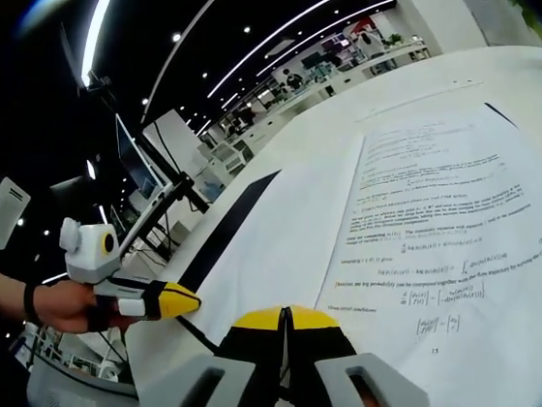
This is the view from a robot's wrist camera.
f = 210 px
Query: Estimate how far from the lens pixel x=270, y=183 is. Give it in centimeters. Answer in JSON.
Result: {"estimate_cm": 37.8}
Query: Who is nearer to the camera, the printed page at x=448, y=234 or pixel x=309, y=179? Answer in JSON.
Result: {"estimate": "printed page at x=448, y=234"}
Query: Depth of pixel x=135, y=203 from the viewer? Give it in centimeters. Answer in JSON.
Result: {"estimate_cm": 484.4}
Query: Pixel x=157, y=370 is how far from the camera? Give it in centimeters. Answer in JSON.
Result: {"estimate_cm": 15.9}
